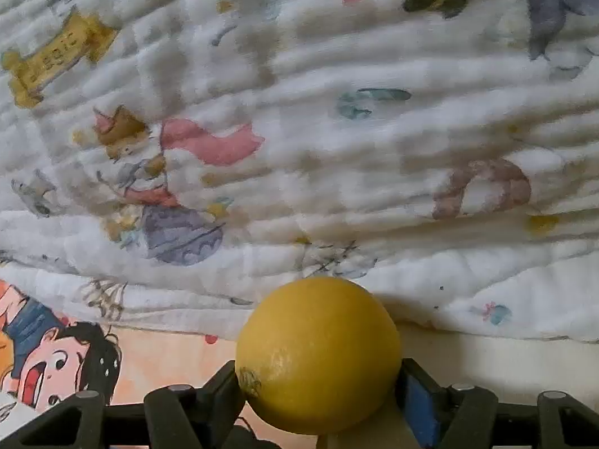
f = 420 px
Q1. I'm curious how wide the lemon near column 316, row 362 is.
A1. Around 5.0 centimetres across.

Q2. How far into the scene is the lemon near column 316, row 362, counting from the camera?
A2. About 11.6 centimetres from the camera.

